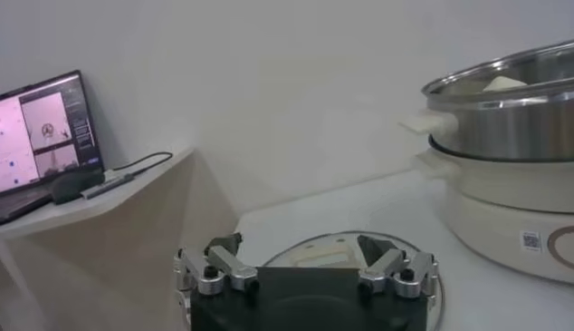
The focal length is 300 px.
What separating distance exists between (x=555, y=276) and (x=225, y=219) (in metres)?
0.650

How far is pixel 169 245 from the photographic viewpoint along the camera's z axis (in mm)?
818

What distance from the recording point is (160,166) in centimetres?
56.3

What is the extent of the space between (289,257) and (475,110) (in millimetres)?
352

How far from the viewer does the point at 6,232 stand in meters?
0.438

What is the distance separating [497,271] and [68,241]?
100.7cm

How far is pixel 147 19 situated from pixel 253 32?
0.789 ft

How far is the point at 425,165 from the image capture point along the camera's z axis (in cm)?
39.5

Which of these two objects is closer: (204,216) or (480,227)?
(480,227)

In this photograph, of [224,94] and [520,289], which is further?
[224,94]

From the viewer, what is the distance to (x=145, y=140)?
2.428 feet

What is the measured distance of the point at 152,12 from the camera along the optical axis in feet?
2.150

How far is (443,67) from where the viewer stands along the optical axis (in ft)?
2.078

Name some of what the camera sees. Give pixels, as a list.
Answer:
- cover (310, 257)

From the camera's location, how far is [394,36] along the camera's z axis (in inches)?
24.61

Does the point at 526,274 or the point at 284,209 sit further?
the point at 284,209

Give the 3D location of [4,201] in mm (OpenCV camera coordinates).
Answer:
(-591, 76, 623)

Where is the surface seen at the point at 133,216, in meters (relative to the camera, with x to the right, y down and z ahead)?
(-0.413, 0.136, 0.800)
